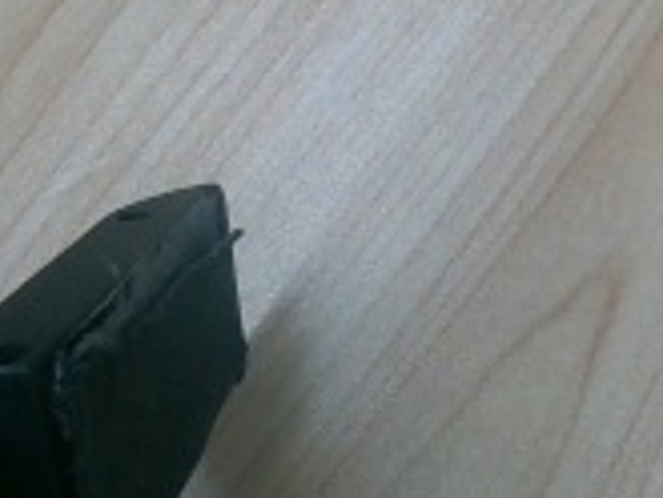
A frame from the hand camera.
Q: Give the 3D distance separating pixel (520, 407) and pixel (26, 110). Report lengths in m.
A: About 0.08 metres.
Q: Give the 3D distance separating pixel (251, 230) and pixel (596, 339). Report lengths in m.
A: About 0.04 metres.
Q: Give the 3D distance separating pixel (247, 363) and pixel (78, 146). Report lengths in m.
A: About 0.04 metres.
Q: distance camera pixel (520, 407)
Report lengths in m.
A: About 0.10 metres.
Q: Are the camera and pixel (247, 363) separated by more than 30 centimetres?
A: Nope.
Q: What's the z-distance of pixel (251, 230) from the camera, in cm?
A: About 11 centimetres.
